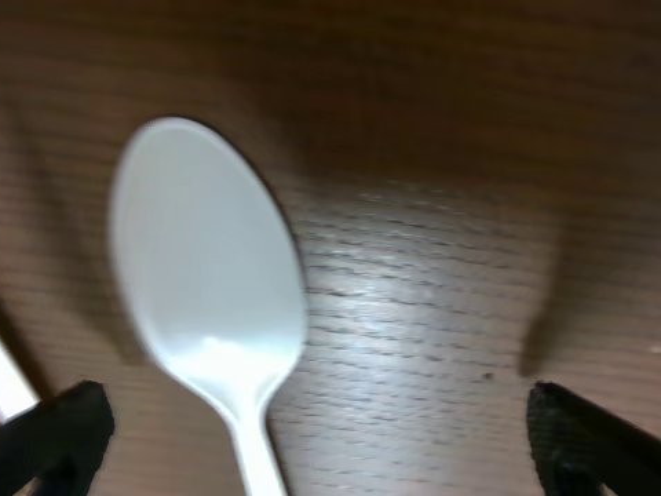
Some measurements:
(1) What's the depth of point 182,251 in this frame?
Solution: 8.6 cm.
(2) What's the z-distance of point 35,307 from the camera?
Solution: 9.6 cm.
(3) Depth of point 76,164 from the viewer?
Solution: 7.9 cm.
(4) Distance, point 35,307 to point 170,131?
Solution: 5.5 cm.
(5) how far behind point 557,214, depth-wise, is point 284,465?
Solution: 4.0 cm.
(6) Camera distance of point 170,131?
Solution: 7.6 cm.
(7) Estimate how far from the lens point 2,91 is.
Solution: 7.3 cm.
